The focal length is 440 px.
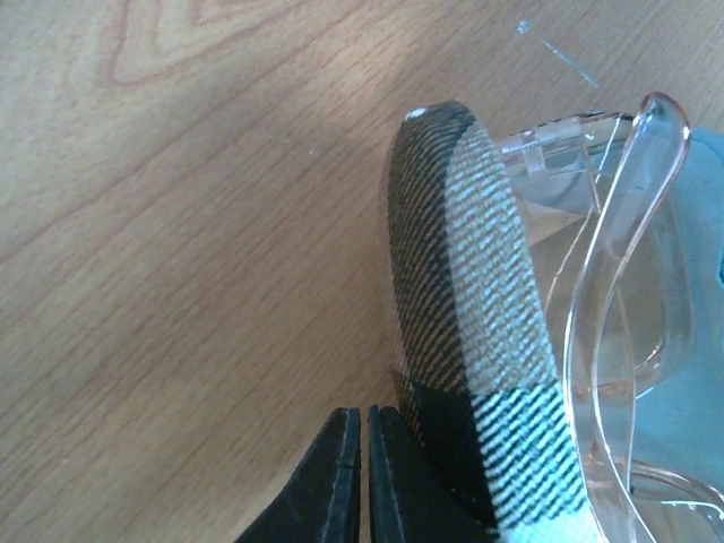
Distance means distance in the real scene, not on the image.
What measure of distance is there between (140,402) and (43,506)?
1.09 inches

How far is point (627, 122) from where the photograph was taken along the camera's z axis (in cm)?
14.0

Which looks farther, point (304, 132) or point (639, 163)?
point (639, 163)

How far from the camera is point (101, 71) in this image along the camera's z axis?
10.1cm

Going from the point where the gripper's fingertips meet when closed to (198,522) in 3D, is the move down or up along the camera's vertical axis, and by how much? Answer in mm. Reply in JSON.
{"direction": "down", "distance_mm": 22}

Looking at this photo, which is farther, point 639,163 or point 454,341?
point 639,163

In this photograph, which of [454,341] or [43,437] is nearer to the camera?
[454,341]

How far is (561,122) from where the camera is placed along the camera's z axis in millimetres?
134

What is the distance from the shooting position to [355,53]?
0.12 m

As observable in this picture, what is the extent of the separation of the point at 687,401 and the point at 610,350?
2.7cm

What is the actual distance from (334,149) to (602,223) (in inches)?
3.39

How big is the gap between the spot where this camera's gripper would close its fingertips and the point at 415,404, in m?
0.03

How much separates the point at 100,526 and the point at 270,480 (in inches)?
1.46

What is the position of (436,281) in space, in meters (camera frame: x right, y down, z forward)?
(0.011, 0.001, 0.064)

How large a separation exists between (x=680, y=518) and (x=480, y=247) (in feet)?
0.43

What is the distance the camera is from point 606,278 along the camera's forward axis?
13.3 cm

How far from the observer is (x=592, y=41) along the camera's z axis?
0.460 feet

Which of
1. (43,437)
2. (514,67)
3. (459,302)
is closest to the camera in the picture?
(459,302)

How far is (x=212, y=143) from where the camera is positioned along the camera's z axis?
0.11m

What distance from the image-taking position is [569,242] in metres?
0.13

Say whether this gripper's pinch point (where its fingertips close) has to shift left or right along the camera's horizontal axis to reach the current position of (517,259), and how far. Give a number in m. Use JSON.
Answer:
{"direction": "right", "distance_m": 0.021}

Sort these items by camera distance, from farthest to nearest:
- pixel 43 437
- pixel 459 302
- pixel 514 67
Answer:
pixel 514 67 > pixel 43 437 > pixel 459 302

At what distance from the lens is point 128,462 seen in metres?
0.10

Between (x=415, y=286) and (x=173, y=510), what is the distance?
0.258 feet

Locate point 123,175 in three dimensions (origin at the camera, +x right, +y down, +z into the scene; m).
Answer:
(-0.054, -0.022, 0.101)

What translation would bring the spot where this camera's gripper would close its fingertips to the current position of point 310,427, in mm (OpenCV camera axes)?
(-13, 3, 14)

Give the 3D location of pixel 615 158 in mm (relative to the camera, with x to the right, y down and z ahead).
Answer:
(82, -36, 139)
